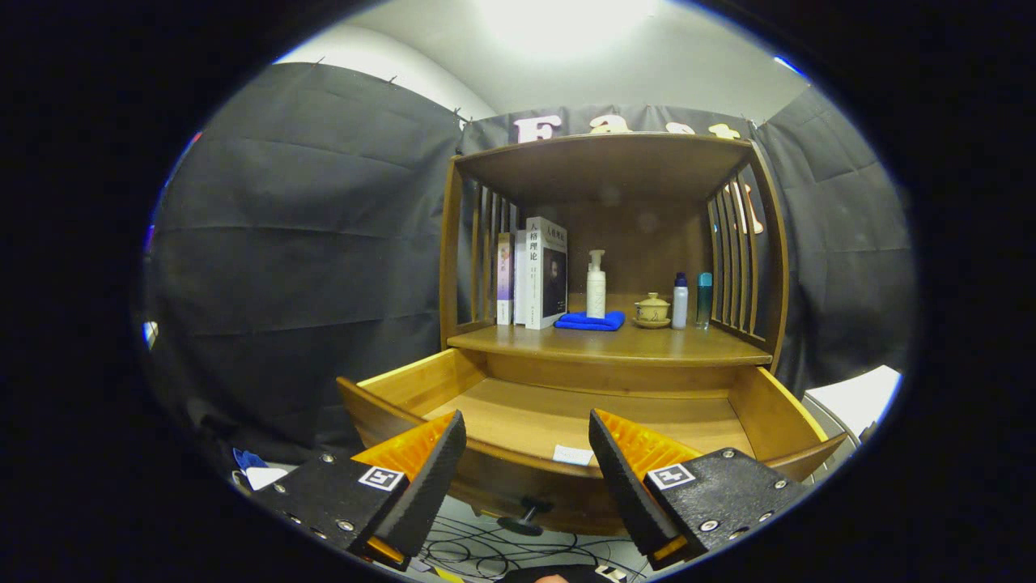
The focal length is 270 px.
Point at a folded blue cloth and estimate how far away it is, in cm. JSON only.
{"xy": [591, 321], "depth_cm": 54.8}
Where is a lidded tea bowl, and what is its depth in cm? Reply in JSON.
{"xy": [652, 310], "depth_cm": 52.2}
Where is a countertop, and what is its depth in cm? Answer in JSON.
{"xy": [615, 344], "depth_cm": 41.6}
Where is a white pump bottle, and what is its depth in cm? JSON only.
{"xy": [596, 285], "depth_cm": 58.7}
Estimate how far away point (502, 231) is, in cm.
63.8
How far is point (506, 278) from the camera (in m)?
0.602
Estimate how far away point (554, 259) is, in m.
0.614
